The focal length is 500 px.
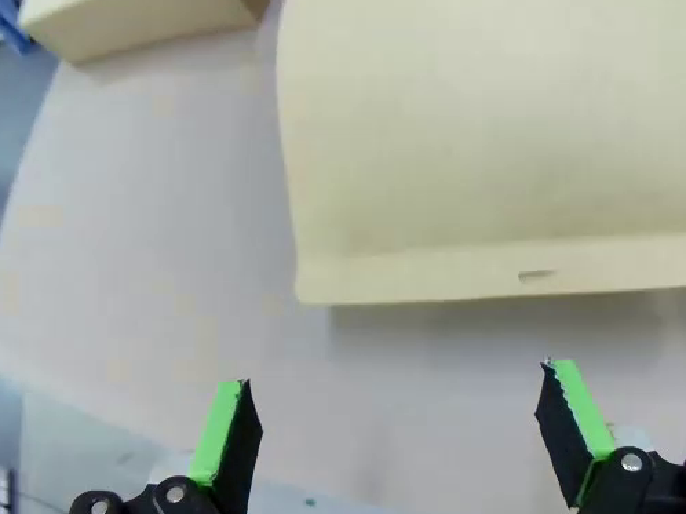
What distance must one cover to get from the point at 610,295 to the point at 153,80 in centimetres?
39.5

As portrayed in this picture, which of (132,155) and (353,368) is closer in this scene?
(353,368)

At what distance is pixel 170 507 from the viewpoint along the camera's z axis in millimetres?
87

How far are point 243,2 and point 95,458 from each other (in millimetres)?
1302

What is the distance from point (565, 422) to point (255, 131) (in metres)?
0.298

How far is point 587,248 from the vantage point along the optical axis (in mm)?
190

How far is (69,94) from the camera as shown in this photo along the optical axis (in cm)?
44.8

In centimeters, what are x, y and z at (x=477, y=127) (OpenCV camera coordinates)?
(5.9, -5.8, 21.2)

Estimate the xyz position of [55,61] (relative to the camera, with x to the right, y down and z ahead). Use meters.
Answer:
(-1.261, -0.844, 1.814)

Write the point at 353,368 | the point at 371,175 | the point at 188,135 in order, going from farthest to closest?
the point at 188,135 > the point at 353,368 > the point at 371,175

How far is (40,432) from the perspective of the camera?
1.303 metres

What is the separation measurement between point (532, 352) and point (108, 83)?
433 millimetres

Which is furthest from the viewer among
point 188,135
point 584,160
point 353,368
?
point 188,135

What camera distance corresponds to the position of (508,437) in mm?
246

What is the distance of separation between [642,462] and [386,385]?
19.7 cm

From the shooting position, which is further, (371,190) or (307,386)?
(307,386)

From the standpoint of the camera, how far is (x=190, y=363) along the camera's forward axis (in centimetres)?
32.0

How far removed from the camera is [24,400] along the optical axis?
4.537 ft

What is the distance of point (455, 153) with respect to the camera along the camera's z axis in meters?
0.215

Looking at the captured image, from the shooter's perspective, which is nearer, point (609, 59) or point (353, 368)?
point (609, 59)

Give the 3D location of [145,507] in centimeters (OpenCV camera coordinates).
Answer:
(-4.3, 5.3, 9.2)

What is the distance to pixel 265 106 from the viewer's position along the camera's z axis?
1.160 ft

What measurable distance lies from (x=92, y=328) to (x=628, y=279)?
0.361m
